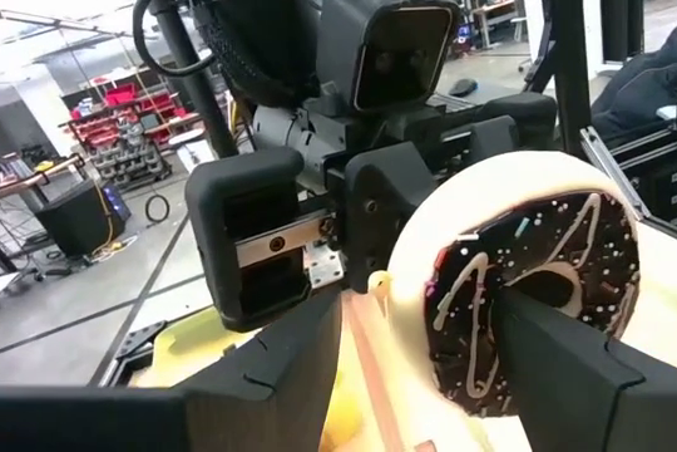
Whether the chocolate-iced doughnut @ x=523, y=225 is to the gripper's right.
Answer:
Yes
